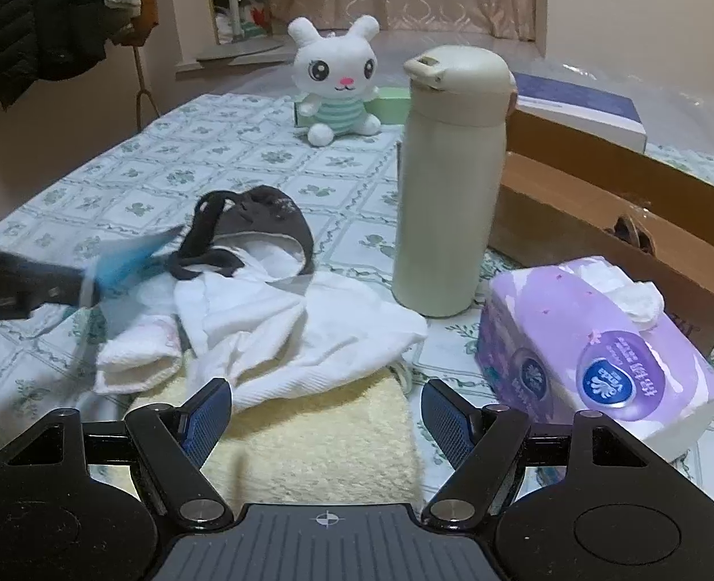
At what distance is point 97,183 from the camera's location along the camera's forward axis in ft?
1.73

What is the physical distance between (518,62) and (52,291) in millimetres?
1264

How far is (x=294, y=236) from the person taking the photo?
13.21 inches

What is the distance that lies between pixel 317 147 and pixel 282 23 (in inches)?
76.31

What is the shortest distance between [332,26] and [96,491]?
2386 mm

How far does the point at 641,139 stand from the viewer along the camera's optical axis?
18.08 inches

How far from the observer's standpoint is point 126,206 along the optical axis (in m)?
0.47

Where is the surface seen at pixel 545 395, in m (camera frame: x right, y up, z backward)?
(0.095, -0.052, -0.195)

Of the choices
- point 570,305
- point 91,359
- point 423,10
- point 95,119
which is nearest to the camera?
point 570,305

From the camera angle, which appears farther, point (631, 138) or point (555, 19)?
point (555, 19)

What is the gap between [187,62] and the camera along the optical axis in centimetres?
153.8

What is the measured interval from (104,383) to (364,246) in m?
0.24

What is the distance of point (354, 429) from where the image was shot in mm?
187

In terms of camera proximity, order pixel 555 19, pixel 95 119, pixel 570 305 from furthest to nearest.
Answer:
pixel 95 119, pixel 555 19, pixel 570 305

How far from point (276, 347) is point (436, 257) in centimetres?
13.1

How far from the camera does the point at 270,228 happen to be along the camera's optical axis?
0.34 m

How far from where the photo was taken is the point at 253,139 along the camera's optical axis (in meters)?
0.61

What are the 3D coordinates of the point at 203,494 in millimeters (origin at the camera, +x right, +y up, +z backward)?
(-24, -33, -60)

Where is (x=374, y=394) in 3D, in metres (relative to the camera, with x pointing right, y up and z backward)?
(0.009, -0.051, -0.207)

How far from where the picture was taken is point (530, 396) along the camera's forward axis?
0.692ft

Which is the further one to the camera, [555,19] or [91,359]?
[555,19]

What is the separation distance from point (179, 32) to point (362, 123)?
1.44m
